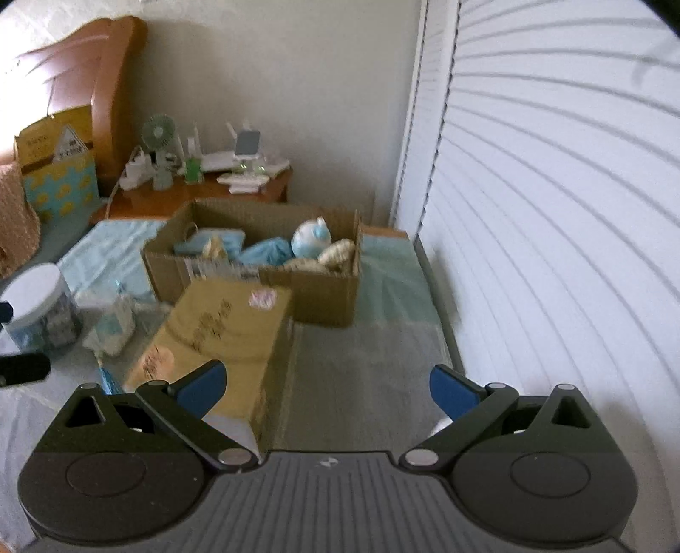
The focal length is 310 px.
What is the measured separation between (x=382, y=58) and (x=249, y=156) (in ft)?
1.59

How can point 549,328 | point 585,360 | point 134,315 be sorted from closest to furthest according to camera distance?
1. point 585,360
2. point 549,328
3. point 134,315

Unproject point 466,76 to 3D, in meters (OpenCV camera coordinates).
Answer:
(0.172, -0.269, 0.300)

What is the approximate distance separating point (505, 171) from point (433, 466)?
0.877 feet

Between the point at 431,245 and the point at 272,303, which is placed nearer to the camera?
the point at 272,303

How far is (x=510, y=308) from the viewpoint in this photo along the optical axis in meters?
0.22

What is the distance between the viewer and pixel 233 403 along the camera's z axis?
179 millimetres

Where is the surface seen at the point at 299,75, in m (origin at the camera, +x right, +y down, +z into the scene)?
(-0.087, -0.634, 0.768)

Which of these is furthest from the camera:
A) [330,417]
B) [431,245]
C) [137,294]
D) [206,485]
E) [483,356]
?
[431,245]

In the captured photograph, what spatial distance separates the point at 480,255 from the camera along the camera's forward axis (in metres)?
0.28

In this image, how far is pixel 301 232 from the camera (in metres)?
0.36

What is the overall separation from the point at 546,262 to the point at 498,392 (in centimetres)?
14.6

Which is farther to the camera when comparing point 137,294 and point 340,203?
point 340,203

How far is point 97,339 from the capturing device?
0.829 ft

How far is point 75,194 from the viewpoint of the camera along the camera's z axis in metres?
0.66

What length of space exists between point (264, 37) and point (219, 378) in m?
0.98

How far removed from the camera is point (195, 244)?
346mm

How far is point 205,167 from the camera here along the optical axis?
801 mm

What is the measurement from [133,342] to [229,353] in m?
0.15

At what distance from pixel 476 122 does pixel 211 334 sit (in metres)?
0.34

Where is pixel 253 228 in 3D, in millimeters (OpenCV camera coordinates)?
(-98, -82, 396)

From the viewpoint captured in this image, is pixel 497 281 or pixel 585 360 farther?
pixel 497 281

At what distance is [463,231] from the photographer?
0.33 meters
